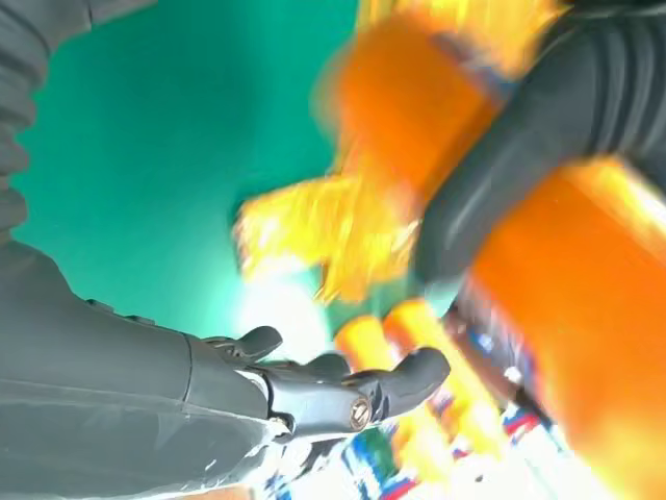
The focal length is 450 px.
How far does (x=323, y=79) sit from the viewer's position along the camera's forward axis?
1.244 feet

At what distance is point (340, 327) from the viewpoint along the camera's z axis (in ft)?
2.379

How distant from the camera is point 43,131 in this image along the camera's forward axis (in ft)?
1.001

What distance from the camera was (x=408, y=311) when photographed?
0.739 meters

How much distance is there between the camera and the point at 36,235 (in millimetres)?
361
